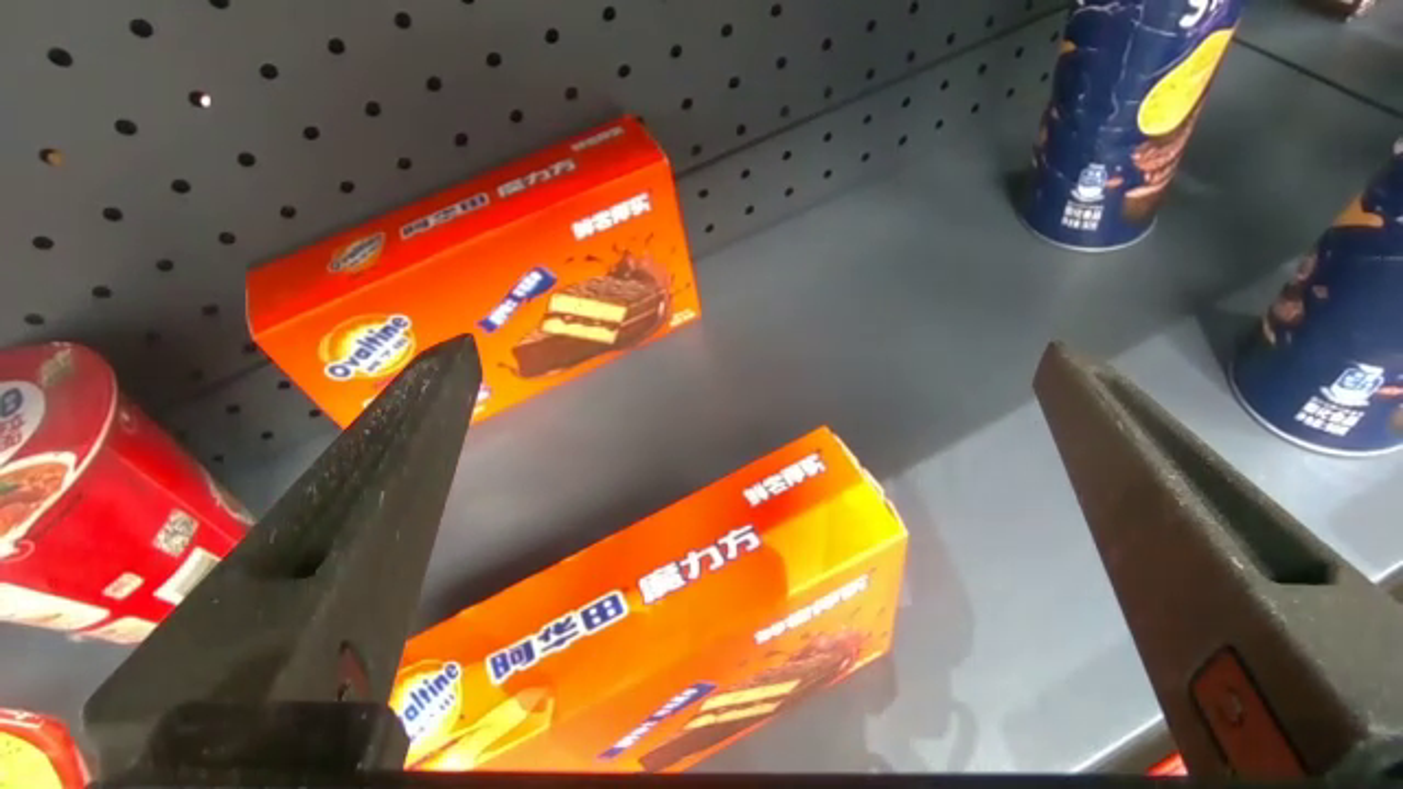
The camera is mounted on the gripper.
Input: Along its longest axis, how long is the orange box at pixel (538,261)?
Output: 17.3 centimeters
